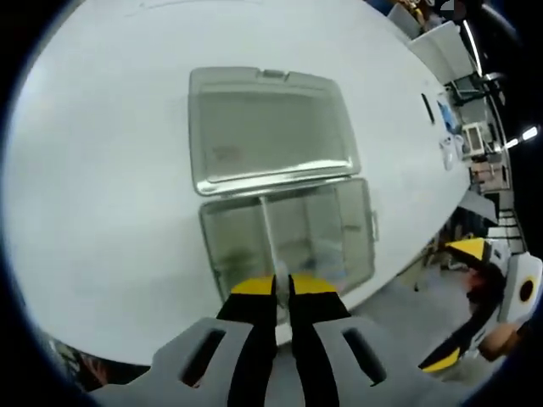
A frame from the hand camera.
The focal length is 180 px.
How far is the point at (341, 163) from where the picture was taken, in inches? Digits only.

7.2

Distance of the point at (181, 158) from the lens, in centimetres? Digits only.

15.2

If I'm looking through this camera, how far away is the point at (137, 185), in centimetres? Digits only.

13.3

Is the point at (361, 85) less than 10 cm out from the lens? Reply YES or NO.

NO

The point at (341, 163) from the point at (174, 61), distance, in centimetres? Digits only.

23.6

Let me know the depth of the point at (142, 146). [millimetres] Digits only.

135

